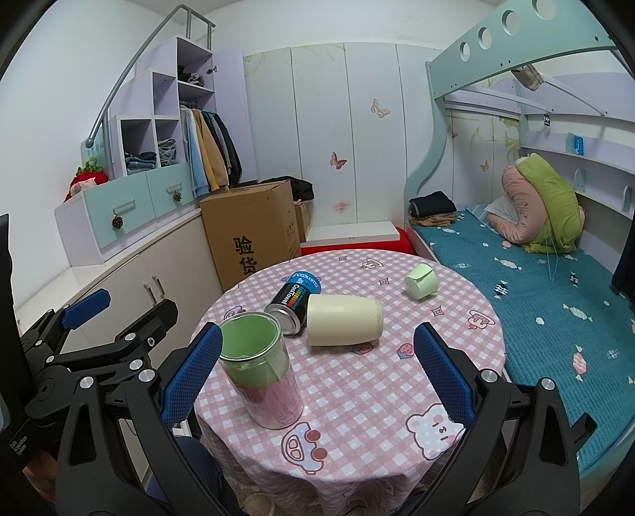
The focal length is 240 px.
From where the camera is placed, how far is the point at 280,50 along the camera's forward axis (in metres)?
1.35

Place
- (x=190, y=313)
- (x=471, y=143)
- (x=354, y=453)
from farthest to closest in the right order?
(x=471, y=143), (x=190, y=313), (x=354, y=453)

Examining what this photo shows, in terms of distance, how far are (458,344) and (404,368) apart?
0.323 ft

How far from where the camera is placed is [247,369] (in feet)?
0.61

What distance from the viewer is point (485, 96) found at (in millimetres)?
1263

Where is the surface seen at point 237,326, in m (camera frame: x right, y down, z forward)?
(-0.081, 0.073, 0.233)

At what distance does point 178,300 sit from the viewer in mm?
999

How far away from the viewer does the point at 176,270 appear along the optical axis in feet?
3.29

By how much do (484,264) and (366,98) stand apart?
136.1 cm

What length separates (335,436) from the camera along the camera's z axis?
21.9 centimetres

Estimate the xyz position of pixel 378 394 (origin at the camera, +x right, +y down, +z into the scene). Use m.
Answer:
(0.077, 0.175, 0.266)

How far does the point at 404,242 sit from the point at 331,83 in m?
1.26

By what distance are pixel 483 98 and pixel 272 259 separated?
1.99 meters

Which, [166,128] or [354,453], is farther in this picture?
[166,128]

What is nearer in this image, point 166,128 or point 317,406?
point 317,406

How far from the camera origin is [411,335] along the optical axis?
1.154 feet

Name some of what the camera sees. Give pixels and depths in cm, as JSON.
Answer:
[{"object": "cream cylindrical cup", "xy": [345, 319], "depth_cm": 32.4}, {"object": "dark printed tin can", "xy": [294, 303], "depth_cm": 37.9}]

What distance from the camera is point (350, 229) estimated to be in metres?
1.78
